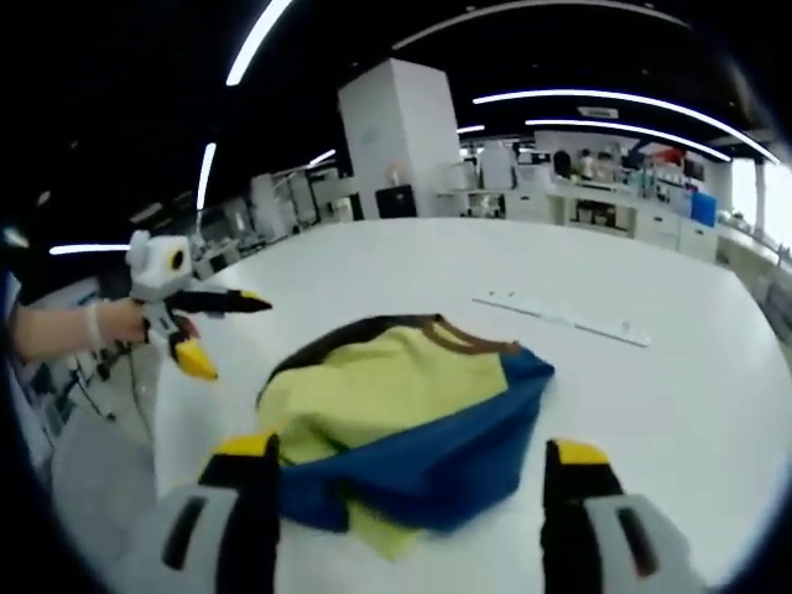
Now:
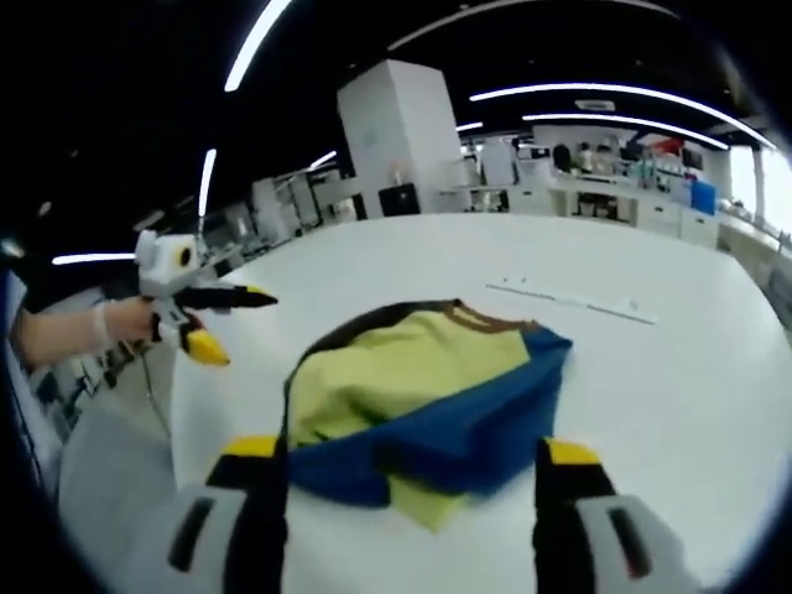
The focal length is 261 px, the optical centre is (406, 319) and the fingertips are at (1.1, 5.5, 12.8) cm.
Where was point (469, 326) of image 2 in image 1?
[447, 345]
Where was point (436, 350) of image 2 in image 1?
[411, 371]
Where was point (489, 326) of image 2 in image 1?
[468, 346]
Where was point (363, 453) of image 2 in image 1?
[326, 480]
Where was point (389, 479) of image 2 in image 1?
[348, 508]
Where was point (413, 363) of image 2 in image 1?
[386, 385]
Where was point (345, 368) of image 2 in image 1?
[313, 389]
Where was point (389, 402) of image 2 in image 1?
[352, 431]
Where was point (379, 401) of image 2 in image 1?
[342, 429]
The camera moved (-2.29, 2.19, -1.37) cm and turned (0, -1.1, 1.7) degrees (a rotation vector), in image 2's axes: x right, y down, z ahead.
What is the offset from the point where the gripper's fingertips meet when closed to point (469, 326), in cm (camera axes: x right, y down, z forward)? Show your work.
In image 1: (447, 345)
Lens distortion: small
Without the rotation = (447, 345) rotated by (0, 1.1, -1.7) degrees = (453, 344)
Shift in y = 344 − 326 = 18 px
Pixels from centre = 344 − 319 = 25 px
Depth = (focal length × move down − pixels from centre × move ahead) ÷ shift = (261 × 2.19 − 25 × (-1.37)) ÷ 18 = (571.59 − (-34.25)) ÷ 18 = 605.84 ÷ 18 = 33.7 cm
Right of the camera ≈ 8.3 cm
Down from the camera ≈ 0.9 cm
Offset = (right, down, depth) − fingertips = (8.3, 0.9, 33.7) − (1.1, 5.5, 12.8) = (7.2, -4.6, 20.9) cm
Would closing now pinch that exact spot? no
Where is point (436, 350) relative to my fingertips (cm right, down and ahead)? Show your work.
In image 1: (411, 371)
Lens distortion: small
Without the rotation = (411, 371) rotated by (0, 1.1, -1.7) degrees = (418, 371)
Shift in y = 371 − 350 = 21 px
Pixels from centre = 371 − 319 = 52 px
Depth = (focal length × move down − pixels from centre × move ahead) ÷ shift = (261 × 2.19 − 52 × (-1.37)) ÷ 21 = (571.59 − (-71.24)) ÷ 21 = 642.83 ÷ 21 = 30.6 cm
Right of the camera ≈ 3.5 cm
Down from the camera ≈ 3.8 cm
Offset = (right, down, depth) − fingertips = (3.5, 3.8, 30.6) − (1.1, 5.5, 12.8) = (2.4, -1.7, 17.8) cm
Would closing now pinch that exact spot? no
